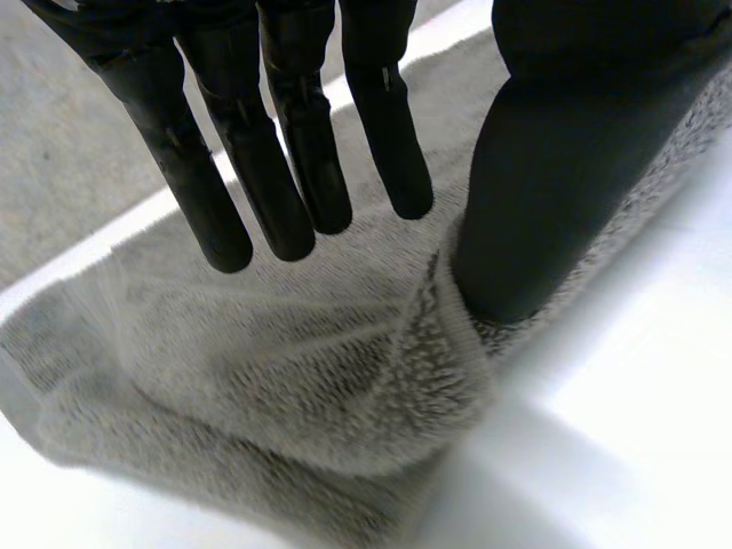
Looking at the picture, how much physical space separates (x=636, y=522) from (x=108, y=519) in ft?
0.639

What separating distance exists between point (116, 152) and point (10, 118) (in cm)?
10.5

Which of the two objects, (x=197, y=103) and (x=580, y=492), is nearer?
(x=580, y=492)

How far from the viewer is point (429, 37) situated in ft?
2.244

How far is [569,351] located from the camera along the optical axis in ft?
0.593

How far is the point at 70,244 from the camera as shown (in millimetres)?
558

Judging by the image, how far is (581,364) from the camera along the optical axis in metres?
0.175

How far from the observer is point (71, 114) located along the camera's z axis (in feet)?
1.711

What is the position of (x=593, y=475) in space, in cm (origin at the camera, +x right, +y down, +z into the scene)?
(7.4, 6.4, 14.6)

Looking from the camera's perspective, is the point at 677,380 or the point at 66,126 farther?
the point at 66,126

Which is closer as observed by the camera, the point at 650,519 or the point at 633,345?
the point at 650,519

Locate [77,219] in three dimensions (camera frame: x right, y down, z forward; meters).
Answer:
(-0.361, -0.074, 0.555)

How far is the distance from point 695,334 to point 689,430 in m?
0.042

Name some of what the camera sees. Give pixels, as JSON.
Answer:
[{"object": "towel", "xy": [286, 366]}]

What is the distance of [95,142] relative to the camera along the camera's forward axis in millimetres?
543

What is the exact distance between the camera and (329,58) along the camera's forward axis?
2.223ft

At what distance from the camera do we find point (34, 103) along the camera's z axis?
0.500 metres
